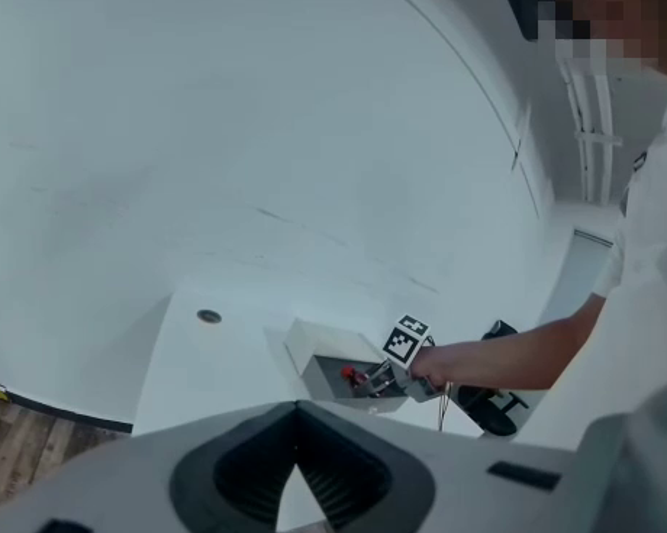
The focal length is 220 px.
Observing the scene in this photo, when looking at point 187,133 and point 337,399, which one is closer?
point 337,399

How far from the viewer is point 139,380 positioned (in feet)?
1.637

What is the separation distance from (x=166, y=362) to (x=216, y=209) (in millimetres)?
407

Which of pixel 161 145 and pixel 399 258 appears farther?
pixel 399 258

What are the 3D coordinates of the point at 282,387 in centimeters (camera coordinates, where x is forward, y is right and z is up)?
(37.9, -9.6, -23.8)

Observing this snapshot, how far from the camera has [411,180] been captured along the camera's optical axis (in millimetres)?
823

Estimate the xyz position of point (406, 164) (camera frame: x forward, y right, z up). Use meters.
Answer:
(0.793, 0.276, 0.379)

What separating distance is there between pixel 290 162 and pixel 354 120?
0.258m

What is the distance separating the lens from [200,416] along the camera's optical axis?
0.228m

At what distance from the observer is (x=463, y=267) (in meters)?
1.173

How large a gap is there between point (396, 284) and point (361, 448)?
91.9 centimetres

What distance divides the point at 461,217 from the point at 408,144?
0.491m

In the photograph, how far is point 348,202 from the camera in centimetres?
72.1

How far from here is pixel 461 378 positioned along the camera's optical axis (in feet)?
1.096

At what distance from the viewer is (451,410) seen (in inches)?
22.63

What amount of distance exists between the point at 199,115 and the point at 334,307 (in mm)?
741

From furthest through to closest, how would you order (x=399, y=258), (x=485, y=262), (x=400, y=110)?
(x=485, y=262) → (x=399, y=258) → (x=400, y=110)

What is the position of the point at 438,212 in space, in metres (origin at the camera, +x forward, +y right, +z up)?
(0.945, 0.462, 0.242)

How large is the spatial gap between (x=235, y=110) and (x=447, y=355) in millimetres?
729

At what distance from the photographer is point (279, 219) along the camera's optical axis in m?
0.625

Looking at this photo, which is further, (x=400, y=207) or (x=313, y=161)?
(x=400, y=207)

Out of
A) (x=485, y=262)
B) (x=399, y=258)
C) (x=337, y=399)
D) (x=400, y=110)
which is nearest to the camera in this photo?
(x=337, y=399)

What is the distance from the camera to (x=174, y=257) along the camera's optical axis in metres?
0.497
